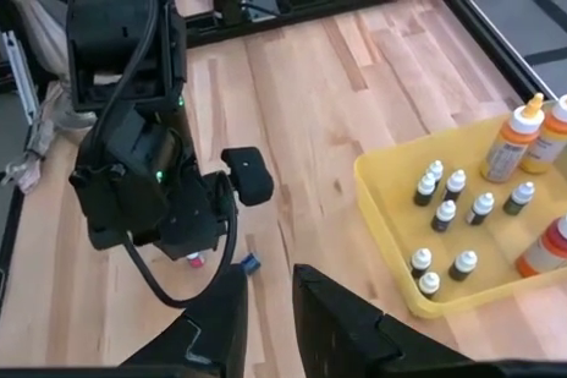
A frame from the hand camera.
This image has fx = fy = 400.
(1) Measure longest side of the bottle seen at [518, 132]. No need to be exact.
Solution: 108 mm.
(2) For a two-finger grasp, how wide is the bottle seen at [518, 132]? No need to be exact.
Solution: 31 mm.
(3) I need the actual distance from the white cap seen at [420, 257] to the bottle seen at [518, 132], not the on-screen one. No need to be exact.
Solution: 169 mm.
